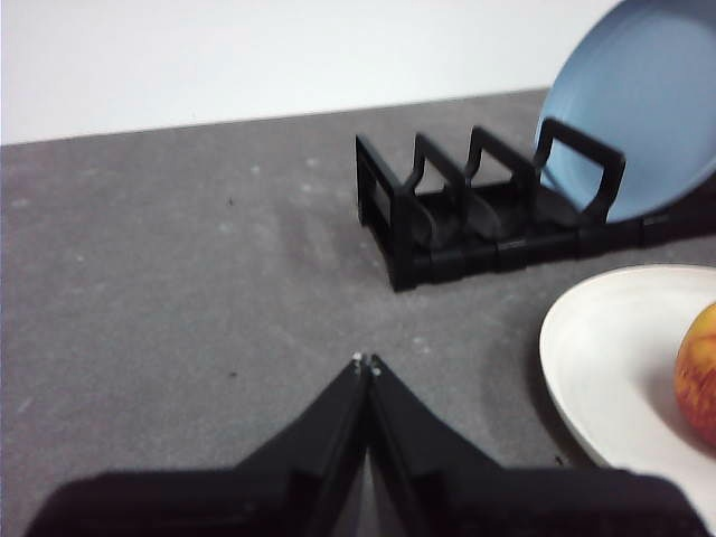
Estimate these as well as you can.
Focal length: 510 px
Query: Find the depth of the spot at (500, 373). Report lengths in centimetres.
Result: I'd say 29.5 cm.
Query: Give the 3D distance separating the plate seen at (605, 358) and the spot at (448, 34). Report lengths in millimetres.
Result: It comes to 597 mm.
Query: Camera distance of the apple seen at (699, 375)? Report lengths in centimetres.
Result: 22.4 cm, roughly.
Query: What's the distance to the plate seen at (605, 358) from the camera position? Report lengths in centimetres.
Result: 29.6 cm or so.
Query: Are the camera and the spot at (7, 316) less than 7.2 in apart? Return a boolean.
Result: False
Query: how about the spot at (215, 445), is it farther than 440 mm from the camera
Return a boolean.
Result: False
